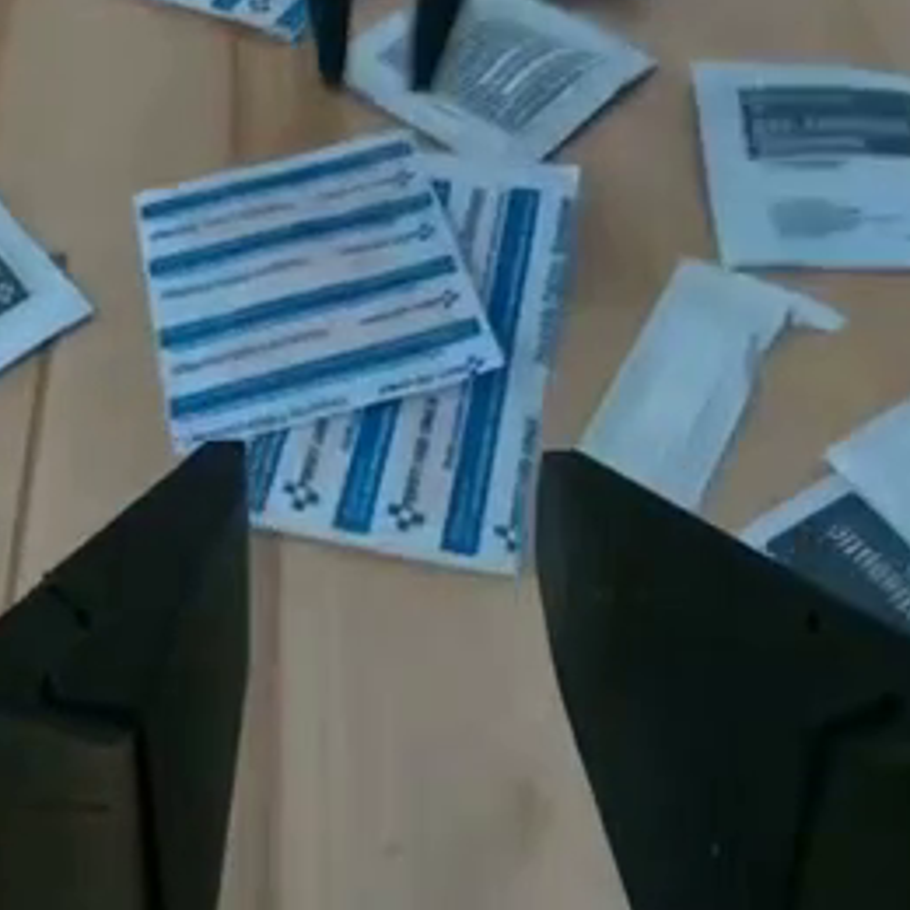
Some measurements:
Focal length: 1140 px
Tell me the width of the top striped packet at column 316, row 306 in the real world. A rough figure will do.

approximately 6 cm

